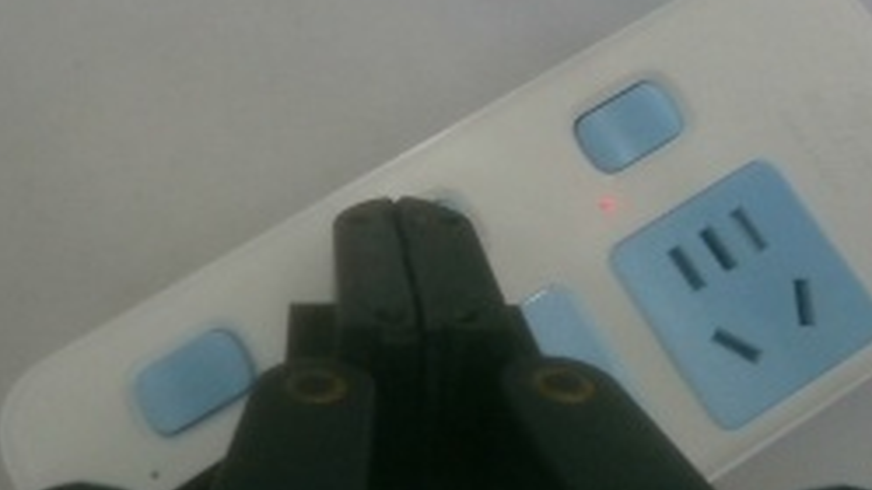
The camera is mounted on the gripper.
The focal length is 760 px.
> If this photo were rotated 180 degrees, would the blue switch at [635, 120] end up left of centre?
yes
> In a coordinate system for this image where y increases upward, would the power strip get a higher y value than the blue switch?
no
